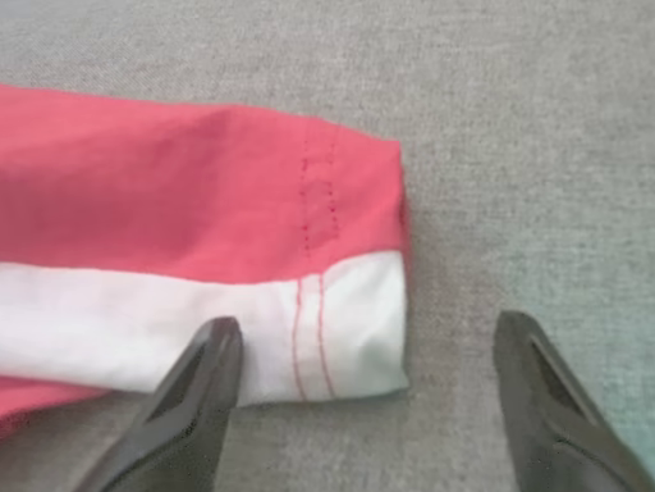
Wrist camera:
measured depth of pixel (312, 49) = 0.173 metres
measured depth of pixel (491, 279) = 0.107 metres
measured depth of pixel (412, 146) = 0.136 metres
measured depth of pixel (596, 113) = 0.130 metres
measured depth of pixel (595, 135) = 0.126 metres
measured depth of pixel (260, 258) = 0.110 metres
